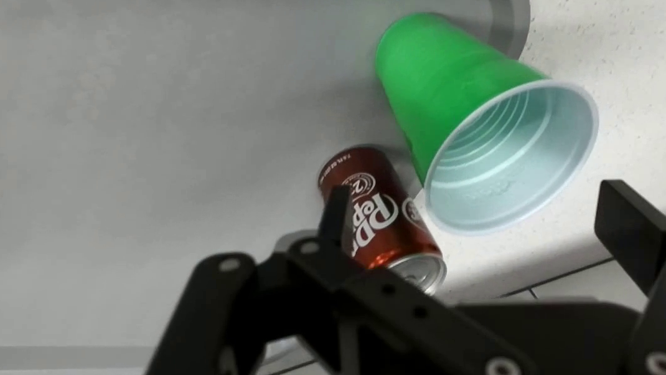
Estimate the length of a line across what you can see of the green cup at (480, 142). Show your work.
Physical size ≈ 11.0 cm
Endpoints: (386, 95), (564, 185)
Apparent size = √((564 - 386)² + (185 - 95)²) = 199 px
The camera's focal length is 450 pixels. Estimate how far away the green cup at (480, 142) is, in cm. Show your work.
Distance = focal length × physical size / apparent size = 450 × 11.0 / 199 = 24.9 cm
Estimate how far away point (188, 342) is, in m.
0.082
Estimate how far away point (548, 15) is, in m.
0.324
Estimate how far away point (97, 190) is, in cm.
27.7
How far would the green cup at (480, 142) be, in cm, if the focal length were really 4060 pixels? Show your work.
Distance = focal length × physical size / apparent size = 4060 × 11.0 / 199 = 224.4 cm
